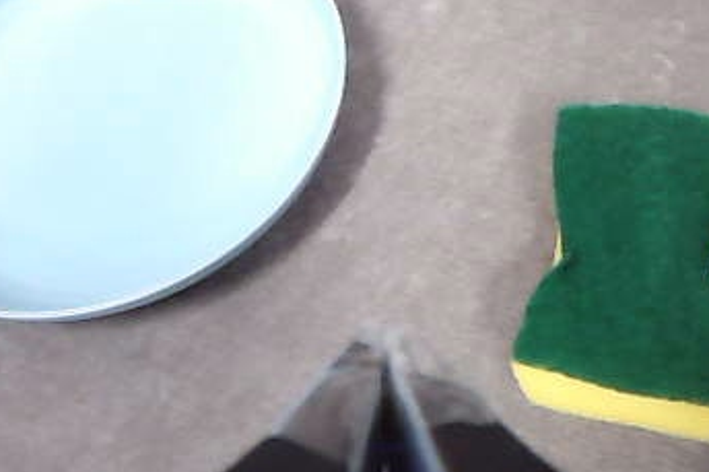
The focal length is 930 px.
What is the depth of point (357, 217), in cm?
35.0
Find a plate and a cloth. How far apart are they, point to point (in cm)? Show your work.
Plate: pixel (102, 112), depth ≈ 38.9 cm
Cloth: pixel (637, 262), depth ≈ 28.6 cm
Gap in the image plane ≈ 20.4 cm
Depth gap = 38.9 - 28.6 = 10.3 cm
Straight-line distance = sqrt(gap in the image plane^2 + depth gap^2) = sqrt(20.4^2 + 10.3^2) = 22.9 cm
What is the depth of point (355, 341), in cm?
32.7
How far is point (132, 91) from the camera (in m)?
0.39
